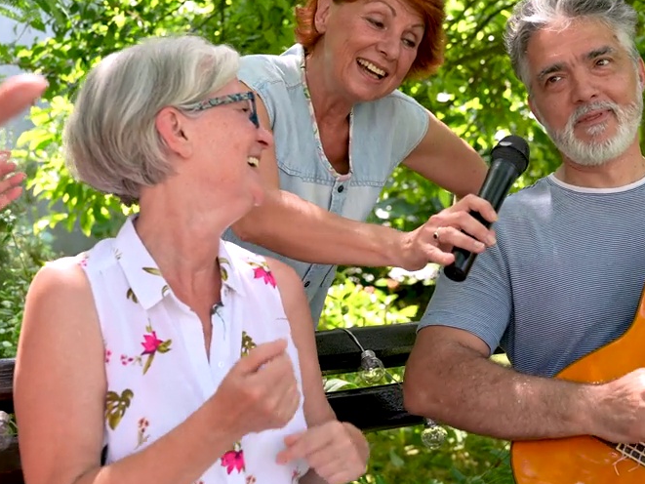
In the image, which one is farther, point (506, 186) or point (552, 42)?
point (552, 42)

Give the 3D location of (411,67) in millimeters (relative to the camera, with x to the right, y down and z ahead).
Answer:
(244, -478, 3269)

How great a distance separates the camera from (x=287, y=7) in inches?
174

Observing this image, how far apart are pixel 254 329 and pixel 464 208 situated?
48cm

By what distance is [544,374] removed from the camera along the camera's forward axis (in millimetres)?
2827

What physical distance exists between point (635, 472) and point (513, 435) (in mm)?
269

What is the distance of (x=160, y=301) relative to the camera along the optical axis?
2.16m

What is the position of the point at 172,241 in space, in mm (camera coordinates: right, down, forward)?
(-283, -1, 2265)

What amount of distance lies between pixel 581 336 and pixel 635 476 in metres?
0.42

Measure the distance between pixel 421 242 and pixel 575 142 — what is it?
0.68 meters

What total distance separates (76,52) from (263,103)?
2401 mm

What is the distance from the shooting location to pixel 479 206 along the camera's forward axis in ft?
7.67

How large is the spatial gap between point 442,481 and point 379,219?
1.71 metres

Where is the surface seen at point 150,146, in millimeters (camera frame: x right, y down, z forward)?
(-314, -174, 2205)

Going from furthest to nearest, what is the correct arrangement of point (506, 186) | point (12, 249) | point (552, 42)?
1. point (12, 249)
2. point (552, 42)
3. point (506, 186)

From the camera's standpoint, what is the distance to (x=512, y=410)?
2.58m

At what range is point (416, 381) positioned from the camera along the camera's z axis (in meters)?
2.76

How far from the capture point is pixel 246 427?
185 centimetres

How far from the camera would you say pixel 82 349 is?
80.6 inches

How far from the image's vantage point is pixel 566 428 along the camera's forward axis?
2.53m

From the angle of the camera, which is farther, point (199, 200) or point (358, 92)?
point (358, 92)

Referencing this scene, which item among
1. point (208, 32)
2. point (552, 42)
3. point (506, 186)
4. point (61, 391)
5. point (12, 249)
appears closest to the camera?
point (61, 391)

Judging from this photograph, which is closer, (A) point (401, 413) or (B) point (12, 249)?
(A) point (401, 413)
